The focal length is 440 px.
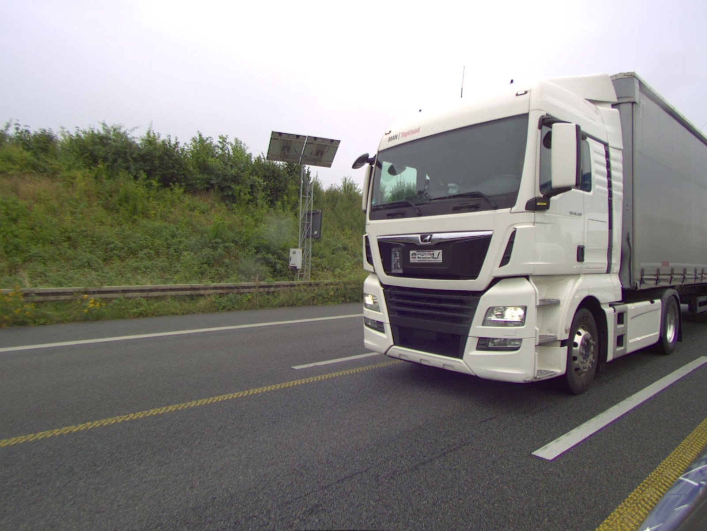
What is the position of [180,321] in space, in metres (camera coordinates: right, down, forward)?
(-4.11, 1.27, 10.28)

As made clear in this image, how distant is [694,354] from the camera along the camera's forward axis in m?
7.38

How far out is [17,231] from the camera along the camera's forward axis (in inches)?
534

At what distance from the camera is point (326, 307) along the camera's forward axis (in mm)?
13471

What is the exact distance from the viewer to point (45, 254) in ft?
45.0

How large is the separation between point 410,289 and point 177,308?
28.2 feet

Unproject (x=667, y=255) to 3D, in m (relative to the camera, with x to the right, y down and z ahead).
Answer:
(4.97, -0.16, 7.09)

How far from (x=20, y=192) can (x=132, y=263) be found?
603cm

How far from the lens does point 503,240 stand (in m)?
4.51

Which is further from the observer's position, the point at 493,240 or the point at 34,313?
the point at 34,313

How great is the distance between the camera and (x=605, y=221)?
544 cm

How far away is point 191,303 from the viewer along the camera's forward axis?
12.3 meters

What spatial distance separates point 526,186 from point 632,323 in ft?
9.56

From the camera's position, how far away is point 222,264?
17133 mm

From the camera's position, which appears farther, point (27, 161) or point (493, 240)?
point (27, 161)

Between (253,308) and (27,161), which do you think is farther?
(27,161)

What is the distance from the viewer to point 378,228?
5.86m

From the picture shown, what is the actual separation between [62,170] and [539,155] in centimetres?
1958

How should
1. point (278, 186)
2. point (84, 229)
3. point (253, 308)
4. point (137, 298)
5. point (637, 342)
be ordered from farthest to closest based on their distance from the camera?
1. point (278, 186)
2. point (84, 229)
3. point (253, 308)
4. point (137, 298)
5. point (637, 342)

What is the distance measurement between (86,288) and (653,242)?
38.7 feet

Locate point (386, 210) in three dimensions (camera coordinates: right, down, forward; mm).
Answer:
(438, -690, 5789)

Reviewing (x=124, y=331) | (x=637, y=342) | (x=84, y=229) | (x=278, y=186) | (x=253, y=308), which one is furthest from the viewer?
(x=278, y=186)

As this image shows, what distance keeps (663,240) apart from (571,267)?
325cm
